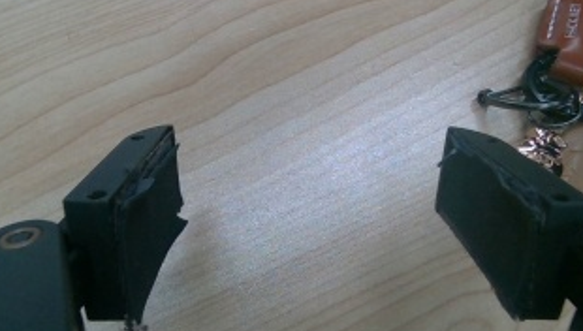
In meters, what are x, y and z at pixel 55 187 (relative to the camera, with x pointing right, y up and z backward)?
(-0.076, -0.007, -0.129)

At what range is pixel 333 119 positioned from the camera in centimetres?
14.2

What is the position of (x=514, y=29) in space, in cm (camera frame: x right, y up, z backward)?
(8.8, 5.4, -16.1)

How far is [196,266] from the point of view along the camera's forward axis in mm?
122

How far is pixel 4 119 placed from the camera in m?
0.137

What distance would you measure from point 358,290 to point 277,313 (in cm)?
2.5

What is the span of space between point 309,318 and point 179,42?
0.107 metres

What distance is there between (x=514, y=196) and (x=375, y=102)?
7.5 cm

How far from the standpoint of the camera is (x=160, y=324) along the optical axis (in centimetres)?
11.5

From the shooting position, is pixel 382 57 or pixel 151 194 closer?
pixel 151 194

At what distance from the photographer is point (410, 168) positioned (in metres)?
0.137

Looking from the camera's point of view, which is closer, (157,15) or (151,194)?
(151,194)

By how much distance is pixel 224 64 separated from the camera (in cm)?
14.9

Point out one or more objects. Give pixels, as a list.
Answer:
- brown leather band (580, 23)

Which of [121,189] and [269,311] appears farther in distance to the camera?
[269,311]

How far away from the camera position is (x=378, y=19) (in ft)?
0.524

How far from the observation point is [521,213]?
7.6 centimetres

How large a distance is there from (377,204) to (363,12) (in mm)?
79
